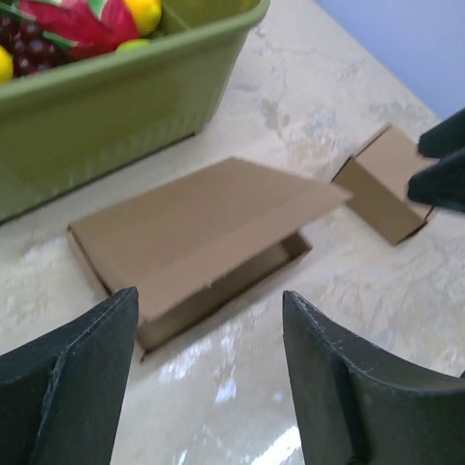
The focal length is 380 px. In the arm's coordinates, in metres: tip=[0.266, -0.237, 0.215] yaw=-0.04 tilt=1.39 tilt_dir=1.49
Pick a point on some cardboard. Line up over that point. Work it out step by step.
Cardboard: at (197, 239)
Where the gripper would land: (162, 386)
Error right in the image ≈ 0.009 m
Error up in the image ≈ 0.088 m
Image right, in the arm's axes = (cos(yaw), sin(yaw)) = (cos(-0.04), sin(-0.04)) = (0.999, -0.040)
Image up, in the arm's axes = (-sin(yaw), cos(yaw)) = (0.040, 0.999)
Move = error right · image right + error up · image up = 0.009 · (0.999, -0.040) + 0.088 · (0.040, 0.999) = (0.013, 0.088) m
Target = tip + move = (0.266, -0.237) + (0.013, 0.088) = (0.279, -0.149) m
Length of the move = √(0.013² + 0.088²) = 0.089 m
Already lined up (within 0.02 m)? 0.089 ≥ 0.02, so no
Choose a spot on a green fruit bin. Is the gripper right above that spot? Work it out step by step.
Green fruit bin: at (1, 149)
Where the gripper would land: (162, 386)
Error right in the image ≈ -0.132 m
Error up in the image ≈ 0.129 m
Image right, in the arm's axes = (cos(yaw), sin(yaw)) = (cos(-0.04), sin(-0.04)) = (0.999, -0.040)
Image up, in the arm's axes = (-sin(yaw), cos(yaw)) = (0.040, 0.999)
Move = error right · image right + error up · image up = -0.132 · (0.999, -0.040) + 0.129 · (0.040, 0.999) = (-0.127, 0.134) m
Target = tip + move = (0.266, -0.237) + (-0.127, 0.134) = (0.139, -0.103) m
Length of the move = √((-0.127)² + 0.134²) = 0.185 m
Lined up (within 0.02 m)? 0.185 ≥ 0.02, so no
